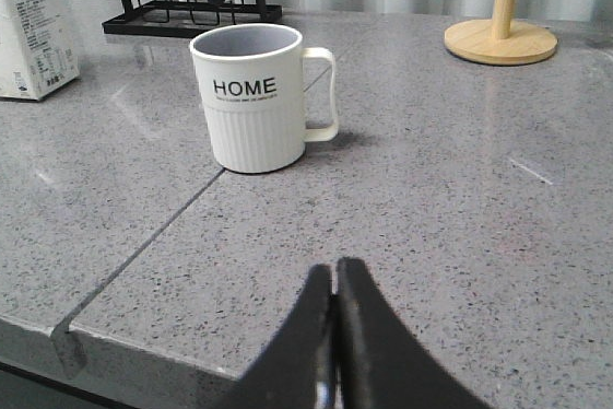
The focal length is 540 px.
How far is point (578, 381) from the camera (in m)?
0.251
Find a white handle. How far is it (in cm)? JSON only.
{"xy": [321, 133], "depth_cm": 44.0}
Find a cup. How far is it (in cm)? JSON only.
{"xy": [249, 65], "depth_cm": 36.8}
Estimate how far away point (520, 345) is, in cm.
27.0
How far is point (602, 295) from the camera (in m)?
0.295
